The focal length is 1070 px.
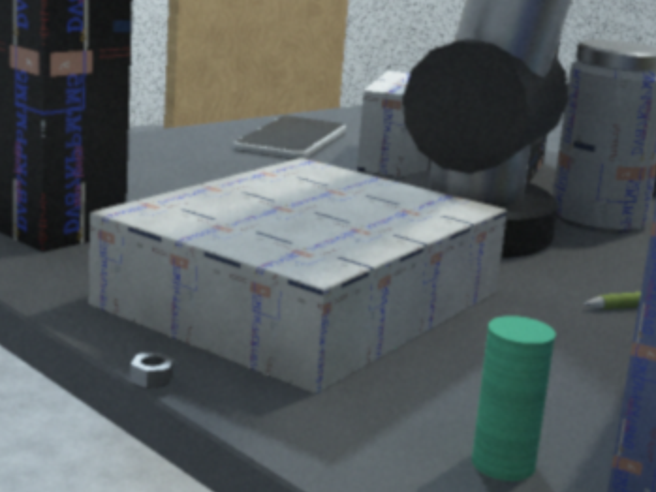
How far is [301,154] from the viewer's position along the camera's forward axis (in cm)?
101.6

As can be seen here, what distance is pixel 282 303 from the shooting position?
0.555 m

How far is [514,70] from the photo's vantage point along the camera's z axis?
739 millimetres

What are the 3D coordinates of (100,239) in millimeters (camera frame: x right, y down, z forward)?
(-132, -4, 626)

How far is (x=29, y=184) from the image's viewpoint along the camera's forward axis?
0.718 m

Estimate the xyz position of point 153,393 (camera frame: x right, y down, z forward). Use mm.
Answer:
(-88, 74, 544)

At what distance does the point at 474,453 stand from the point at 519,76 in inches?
12.94

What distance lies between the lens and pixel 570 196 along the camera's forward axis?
0.869m

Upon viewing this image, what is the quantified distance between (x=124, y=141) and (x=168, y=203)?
11.5cm

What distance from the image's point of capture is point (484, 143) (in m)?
0.763

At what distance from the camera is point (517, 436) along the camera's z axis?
484mm

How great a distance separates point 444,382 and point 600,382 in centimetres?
8.9

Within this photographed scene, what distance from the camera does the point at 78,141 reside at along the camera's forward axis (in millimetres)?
718

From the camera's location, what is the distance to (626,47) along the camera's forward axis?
2.775 feet

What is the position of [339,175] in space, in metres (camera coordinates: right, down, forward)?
(0.008, -0.049, 0.748)
